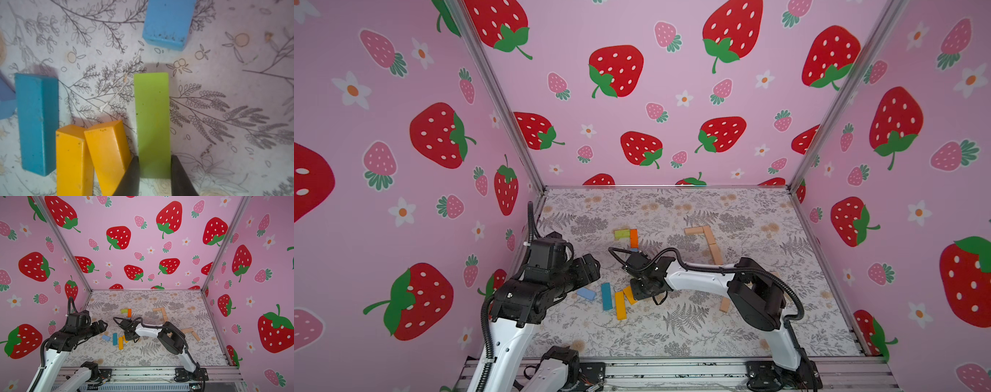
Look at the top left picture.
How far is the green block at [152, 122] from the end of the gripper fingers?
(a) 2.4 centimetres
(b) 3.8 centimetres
b
